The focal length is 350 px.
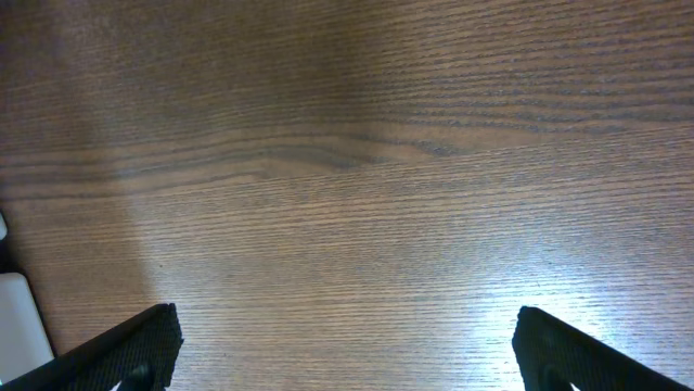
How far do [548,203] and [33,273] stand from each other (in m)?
0.31

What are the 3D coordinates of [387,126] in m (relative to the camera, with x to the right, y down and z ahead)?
(0.022, -0.034, 0.177)

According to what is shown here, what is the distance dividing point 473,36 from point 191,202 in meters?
0.17

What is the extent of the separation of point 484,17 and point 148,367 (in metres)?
0.18

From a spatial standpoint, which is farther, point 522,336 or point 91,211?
point 91,211

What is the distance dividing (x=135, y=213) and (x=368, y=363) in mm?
161

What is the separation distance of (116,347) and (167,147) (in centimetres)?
14.9

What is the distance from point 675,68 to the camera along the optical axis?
154mm

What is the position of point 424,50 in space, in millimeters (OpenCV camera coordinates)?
(39, -69, 169)

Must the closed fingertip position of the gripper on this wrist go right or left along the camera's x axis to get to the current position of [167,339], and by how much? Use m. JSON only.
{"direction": "left", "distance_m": 0.045}

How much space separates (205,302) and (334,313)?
0.08 m

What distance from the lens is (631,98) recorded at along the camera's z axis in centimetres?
15.8

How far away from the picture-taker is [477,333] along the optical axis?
0.19m

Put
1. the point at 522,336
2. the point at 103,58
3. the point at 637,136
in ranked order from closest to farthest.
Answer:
1. the point at 522,336
2. the point at 637,136
3. the point at 103,58

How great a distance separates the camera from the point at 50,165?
0.691 ft

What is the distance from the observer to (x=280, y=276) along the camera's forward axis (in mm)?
199

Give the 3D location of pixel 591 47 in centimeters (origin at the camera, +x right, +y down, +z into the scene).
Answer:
(11.2, -6.6, 15.8)

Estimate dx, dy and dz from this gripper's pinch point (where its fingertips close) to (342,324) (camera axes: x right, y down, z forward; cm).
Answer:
(-0.1, 3.8, 10.2)

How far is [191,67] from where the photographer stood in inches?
7.40

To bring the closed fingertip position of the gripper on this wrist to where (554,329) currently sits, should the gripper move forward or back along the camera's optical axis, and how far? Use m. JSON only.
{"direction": "back", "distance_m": 0.017}

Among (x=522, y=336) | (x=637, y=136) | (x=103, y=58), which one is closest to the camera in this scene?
(x=522, y=336)

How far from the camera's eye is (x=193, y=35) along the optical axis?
7.29 inches

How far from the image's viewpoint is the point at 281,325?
20.3 cm

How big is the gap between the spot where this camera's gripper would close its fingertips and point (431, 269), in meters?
0.10

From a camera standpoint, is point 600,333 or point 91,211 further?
point 91,211

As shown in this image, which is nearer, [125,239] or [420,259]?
[420,259]

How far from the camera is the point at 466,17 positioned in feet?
0.54
